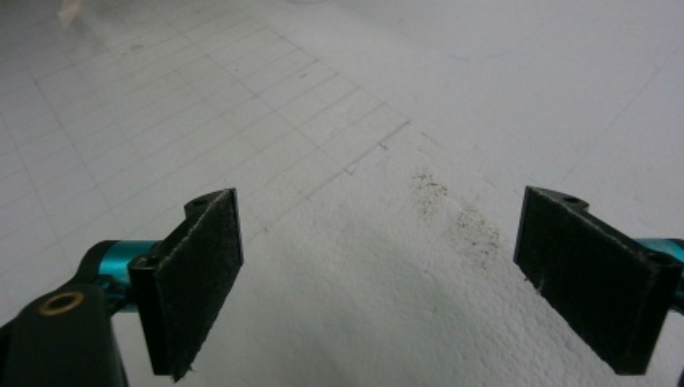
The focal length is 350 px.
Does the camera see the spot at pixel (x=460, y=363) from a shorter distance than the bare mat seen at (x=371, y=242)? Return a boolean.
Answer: true
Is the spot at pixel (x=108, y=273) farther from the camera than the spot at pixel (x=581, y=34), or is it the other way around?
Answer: the spot at pixel (x=581, y=34)
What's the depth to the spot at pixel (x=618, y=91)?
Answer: approximately 19.3 cm
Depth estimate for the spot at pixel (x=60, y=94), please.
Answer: approximately 21.7 cm
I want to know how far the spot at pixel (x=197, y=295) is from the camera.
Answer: approximately 7.8 cm
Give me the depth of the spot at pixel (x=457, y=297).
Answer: approximately 13.1 cm
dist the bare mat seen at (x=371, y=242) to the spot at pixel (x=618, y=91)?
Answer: approximately 16.7 cm
